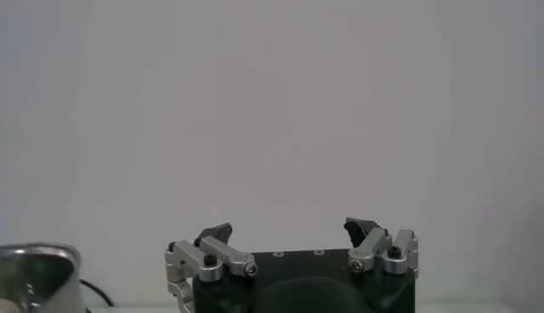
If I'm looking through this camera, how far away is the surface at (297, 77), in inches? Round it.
17 inches
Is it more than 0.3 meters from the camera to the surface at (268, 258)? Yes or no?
no
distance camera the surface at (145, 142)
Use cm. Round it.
50 centimeters
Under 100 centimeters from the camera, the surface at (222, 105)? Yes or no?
yes
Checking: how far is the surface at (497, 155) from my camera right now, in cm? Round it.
42 centimeters
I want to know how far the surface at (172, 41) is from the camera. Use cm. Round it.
46 centimeters
